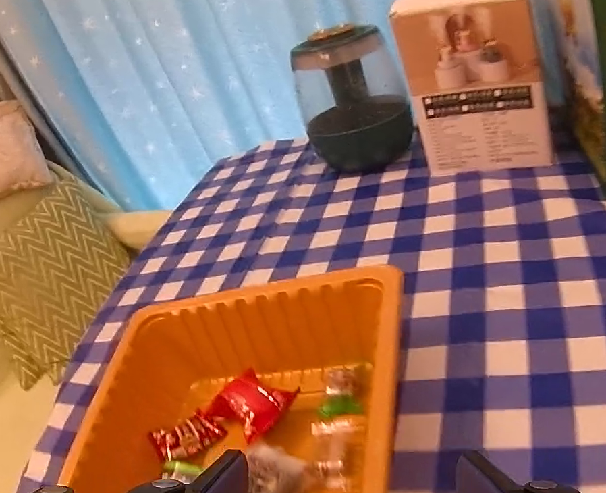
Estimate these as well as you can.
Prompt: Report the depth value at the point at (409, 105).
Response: 56.7 centimetres

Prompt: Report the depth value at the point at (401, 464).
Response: 27.4 centimetres

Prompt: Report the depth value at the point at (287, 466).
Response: 27.7 centimetres

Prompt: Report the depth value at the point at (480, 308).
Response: 34.9 centimetres

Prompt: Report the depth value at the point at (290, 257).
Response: 49.0 centimetres

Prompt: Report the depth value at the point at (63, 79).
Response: 120.0 centimetres

